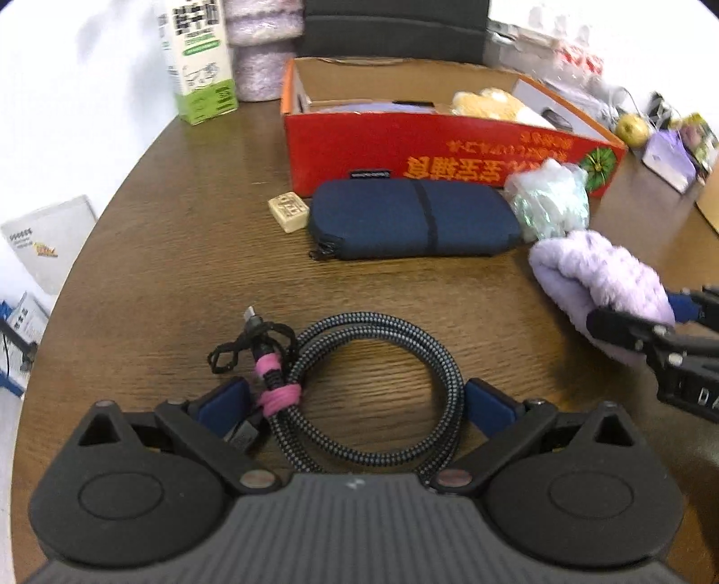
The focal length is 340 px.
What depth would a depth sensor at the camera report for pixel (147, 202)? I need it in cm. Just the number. 25.7
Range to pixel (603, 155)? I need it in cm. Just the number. 23.5
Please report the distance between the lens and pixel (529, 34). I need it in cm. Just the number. 32.4
